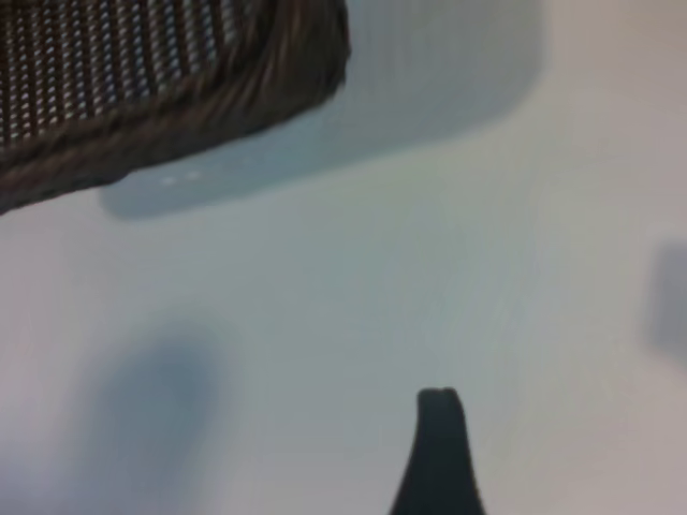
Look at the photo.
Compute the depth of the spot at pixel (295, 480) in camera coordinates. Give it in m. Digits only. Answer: 0.333
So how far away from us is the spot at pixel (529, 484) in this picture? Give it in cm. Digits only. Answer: 28.5
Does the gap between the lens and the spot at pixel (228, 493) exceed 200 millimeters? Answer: yes
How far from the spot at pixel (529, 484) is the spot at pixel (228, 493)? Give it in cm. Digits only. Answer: 18.2
